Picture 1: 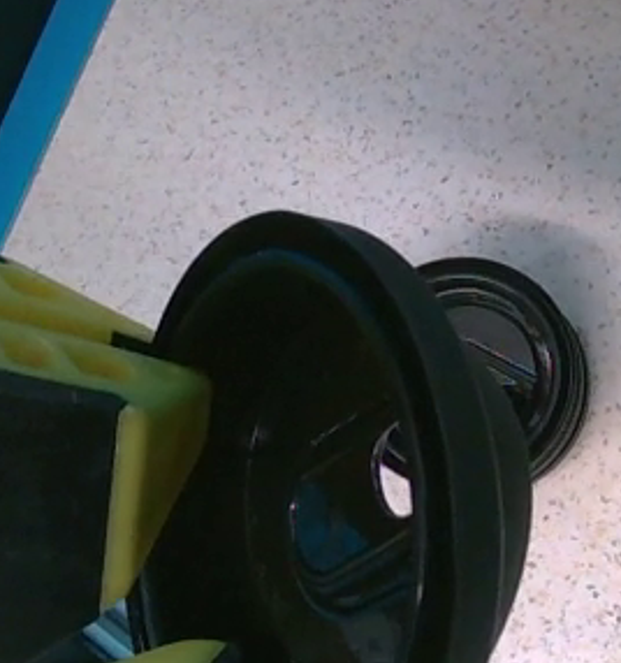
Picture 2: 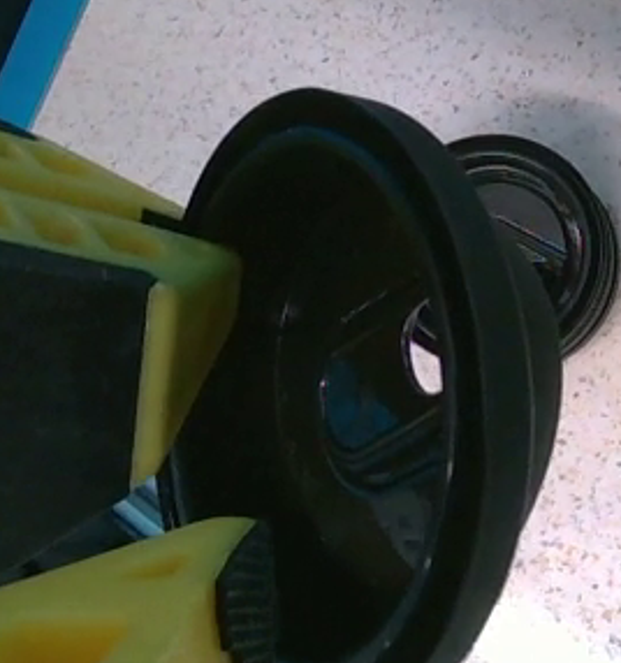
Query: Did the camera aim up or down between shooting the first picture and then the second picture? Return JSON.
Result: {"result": "down"}
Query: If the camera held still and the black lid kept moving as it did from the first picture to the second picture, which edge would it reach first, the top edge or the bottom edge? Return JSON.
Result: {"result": "the top edge"}
